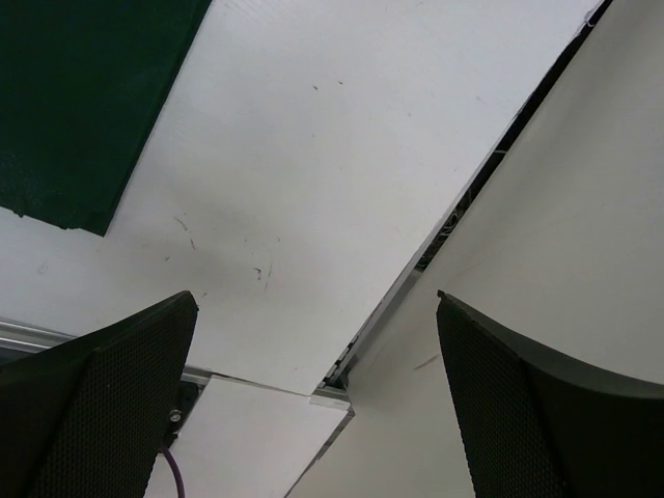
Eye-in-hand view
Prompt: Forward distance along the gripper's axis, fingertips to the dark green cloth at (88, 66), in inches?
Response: 7.3 in

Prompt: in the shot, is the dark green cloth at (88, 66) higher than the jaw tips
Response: yes

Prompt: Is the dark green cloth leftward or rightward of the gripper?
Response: left

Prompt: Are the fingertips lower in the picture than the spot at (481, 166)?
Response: yes

